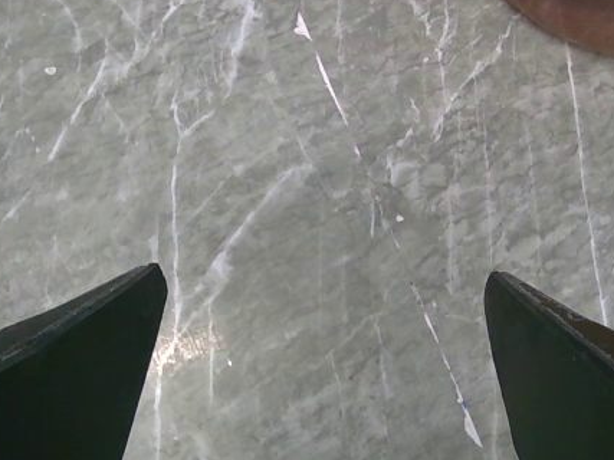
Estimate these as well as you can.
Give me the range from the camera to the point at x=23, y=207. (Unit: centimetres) 36.0 cm
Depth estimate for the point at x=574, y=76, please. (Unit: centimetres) 42.4 cm
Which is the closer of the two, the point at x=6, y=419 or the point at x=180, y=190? The point at x=6, y=419
